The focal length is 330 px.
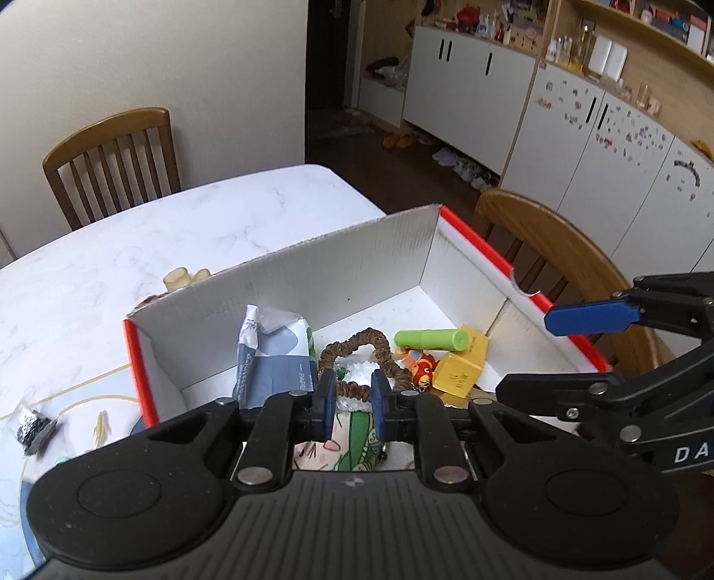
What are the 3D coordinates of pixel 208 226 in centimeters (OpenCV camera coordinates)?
(-19.7, -9.7, 41.8)

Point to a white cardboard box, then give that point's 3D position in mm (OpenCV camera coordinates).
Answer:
[366, 267], at (12, -27, 299)

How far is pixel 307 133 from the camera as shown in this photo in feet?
7.728

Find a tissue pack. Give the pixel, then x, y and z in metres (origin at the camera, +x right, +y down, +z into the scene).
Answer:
(272, 352), at (-0.058, 0.039, 0.232)

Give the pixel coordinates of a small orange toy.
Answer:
(422,372)

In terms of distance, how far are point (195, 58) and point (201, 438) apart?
1.167 meters

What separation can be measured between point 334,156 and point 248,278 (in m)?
2.168

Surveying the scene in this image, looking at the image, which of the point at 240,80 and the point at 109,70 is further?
the point at 240,80

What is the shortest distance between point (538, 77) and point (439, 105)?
79.6 centimetres

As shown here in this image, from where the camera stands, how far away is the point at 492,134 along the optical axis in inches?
67.40

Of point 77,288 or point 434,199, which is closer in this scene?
point 77,288

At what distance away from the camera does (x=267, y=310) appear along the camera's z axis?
0.774 ft

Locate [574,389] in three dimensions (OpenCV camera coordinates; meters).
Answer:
(0.083, 0.035, 0.102)

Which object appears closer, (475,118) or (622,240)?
(622,240)

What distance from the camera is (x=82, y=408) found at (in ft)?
0.774

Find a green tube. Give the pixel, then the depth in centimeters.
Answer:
(428, 338), 26.2 centimeters

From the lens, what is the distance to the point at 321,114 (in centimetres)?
257.5

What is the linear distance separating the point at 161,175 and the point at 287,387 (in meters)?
1.055

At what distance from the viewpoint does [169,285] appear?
1.096ft

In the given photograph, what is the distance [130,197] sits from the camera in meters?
0.919

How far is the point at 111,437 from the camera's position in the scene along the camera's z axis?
0.225 meters

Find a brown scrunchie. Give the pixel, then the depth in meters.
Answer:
(383,343), 0.245 meters

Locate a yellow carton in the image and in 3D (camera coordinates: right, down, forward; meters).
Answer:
(459, 370), at (0.081, 0.056, 0.243)
